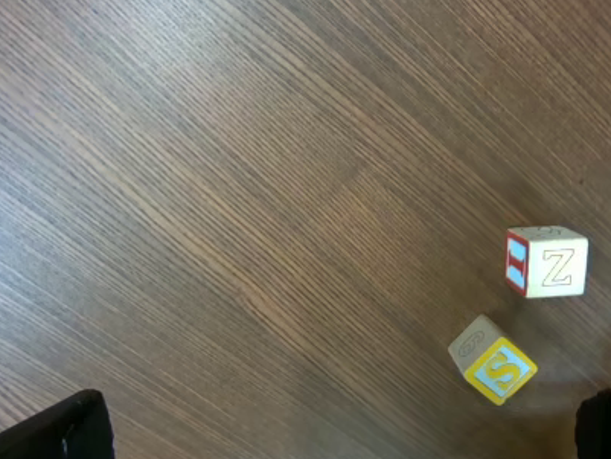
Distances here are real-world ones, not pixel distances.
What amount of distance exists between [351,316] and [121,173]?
0.458 feet

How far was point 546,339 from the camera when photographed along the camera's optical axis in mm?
273

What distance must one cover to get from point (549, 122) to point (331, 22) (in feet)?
0.40

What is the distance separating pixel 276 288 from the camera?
0.27 meters

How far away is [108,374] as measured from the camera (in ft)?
0.92

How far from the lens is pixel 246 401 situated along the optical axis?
0.28 m

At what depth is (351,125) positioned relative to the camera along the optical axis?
25.0cm

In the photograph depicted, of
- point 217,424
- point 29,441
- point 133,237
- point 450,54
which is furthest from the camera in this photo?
point 217,424

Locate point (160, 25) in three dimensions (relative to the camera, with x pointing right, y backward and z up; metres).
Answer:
(-0.067, -0.242, 0.096)

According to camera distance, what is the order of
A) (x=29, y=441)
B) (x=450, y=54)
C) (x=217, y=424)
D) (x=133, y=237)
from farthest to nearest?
1. (x=217, y=424)
2. (x=133, y=237)
3. (x=450, y=54)
4. (x=29, y=441)

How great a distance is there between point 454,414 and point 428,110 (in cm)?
17.6

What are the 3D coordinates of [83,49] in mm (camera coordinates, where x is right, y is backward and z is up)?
(-103, -244, 84)

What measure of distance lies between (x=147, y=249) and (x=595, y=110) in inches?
9.63

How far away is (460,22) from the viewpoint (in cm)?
23.9

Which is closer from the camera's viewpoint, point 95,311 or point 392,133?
point 392,133

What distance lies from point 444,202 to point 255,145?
0.10m

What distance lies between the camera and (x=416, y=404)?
28.2 centimetres

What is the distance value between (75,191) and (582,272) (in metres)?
0.26

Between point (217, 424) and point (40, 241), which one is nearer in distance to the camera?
point (40, 241)

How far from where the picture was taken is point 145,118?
0.25 metres

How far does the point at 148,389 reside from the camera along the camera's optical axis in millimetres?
281

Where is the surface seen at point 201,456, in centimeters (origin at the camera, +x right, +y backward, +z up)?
(-5.9, -29.0, -13.2)

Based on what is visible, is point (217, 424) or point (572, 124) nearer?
point (572, 124)
